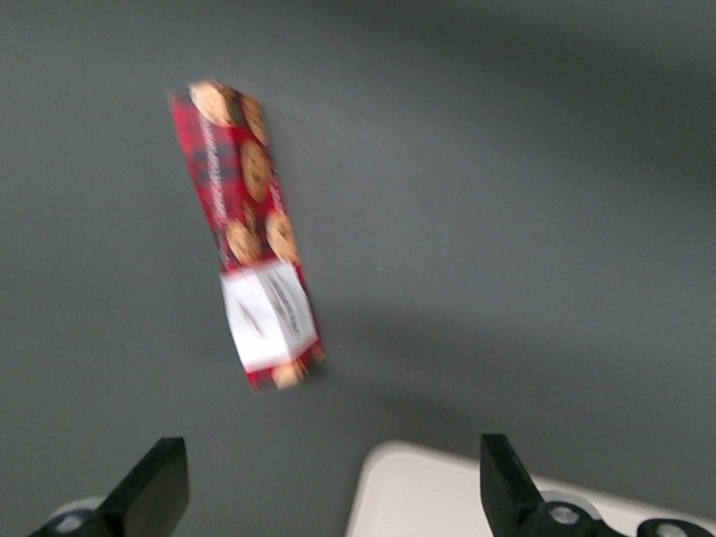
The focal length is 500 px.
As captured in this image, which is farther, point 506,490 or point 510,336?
point 510,336

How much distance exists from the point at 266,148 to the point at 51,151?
0.194 metres

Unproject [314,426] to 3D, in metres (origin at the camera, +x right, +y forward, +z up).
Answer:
(-0.039, 0.453, -0.143)

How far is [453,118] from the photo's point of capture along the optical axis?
1.357 feet

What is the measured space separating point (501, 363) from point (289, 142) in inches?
10.35

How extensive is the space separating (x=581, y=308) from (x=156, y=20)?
0.432m

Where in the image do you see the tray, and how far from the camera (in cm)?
(467, 516), 45.0 cm

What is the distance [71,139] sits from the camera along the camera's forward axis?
442 mm

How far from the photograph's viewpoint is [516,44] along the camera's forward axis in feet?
1.323

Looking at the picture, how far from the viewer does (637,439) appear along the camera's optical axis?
1.412 ft

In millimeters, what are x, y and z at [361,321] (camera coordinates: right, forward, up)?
(3, 439, -46)

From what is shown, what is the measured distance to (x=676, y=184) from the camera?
1.328ft

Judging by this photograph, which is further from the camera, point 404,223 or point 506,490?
point 404,223

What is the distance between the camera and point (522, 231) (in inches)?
16.49

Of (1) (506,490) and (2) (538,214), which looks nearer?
(1) (506,490)

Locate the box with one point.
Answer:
(249, 223)

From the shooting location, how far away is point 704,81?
0.395 metres

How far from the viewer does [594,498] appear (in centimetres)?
43.9

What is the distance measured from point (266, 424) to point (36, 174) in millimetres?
302
